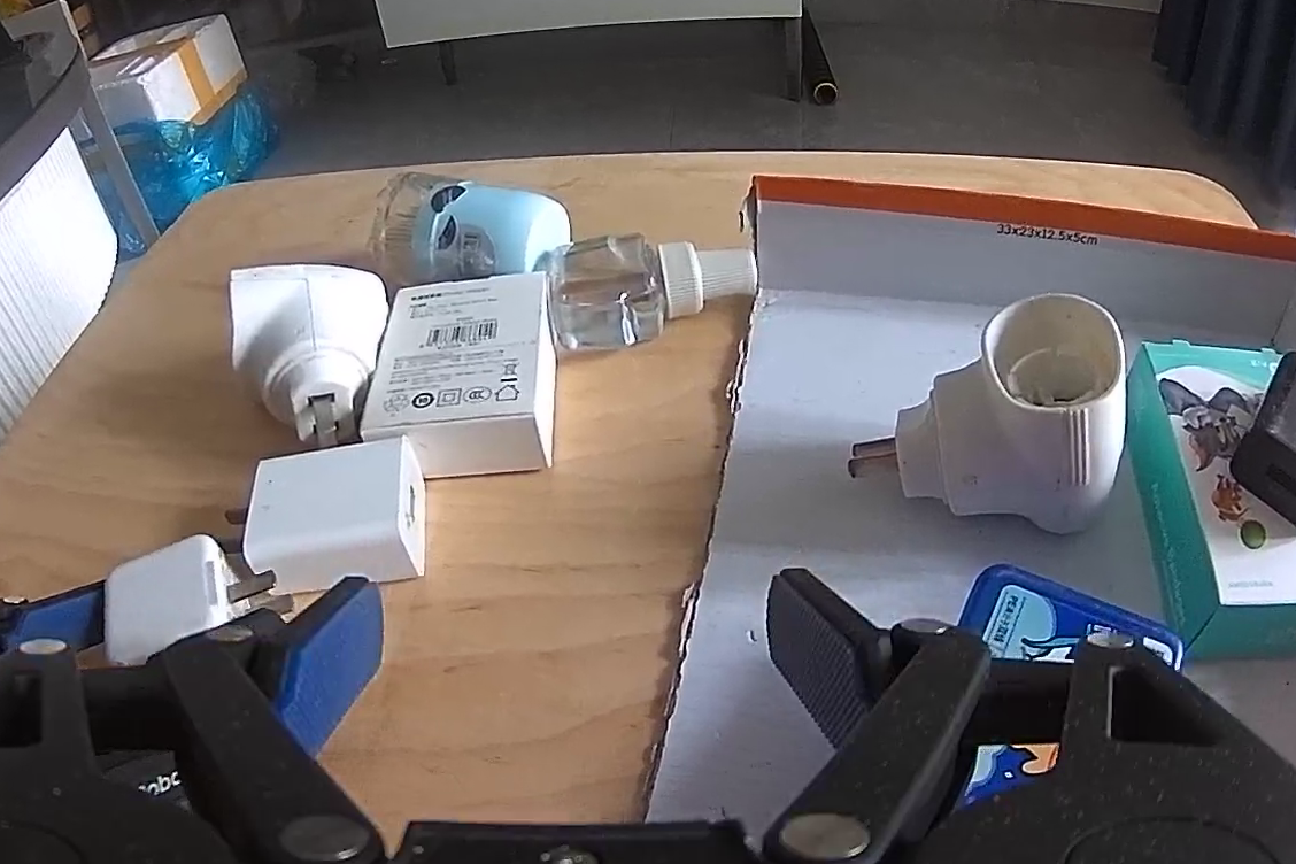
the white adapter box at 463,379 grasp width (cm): 5.9
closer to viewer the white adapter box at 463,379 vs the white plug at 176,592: white plug
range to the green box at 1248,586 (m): 0.158
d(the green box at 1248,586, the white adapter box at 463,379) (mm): 234
